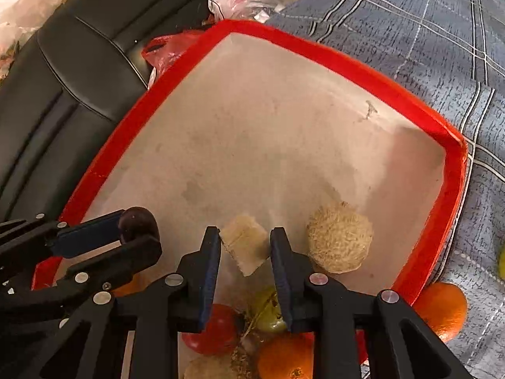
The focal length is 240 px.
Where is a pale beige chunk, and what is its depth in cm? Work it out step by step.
Pixel: (245, 249)
Opposite edges: (232, 219), (262, 264)
Span in the image = √((262 − 232)² + (264 − 219)²) = 54 px
True span ≈ 2.6 cm
Distance = focal length × true span ÷ span in the image = 240 × 2.6 ÷ 54 = 11.6 cm
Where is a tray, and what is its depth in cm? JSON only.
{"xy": [335, 59], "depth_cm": 13.7}
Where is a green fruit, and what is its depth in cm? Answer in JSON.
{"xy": [268, 308], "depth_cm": 10.1}
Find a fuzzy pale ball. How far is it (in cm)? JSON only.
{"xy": [339, 238], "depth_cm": 10.0}
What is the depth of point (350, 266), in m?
0.099
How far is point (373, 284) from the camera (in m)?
0.111
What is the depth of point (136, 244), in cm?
11.1
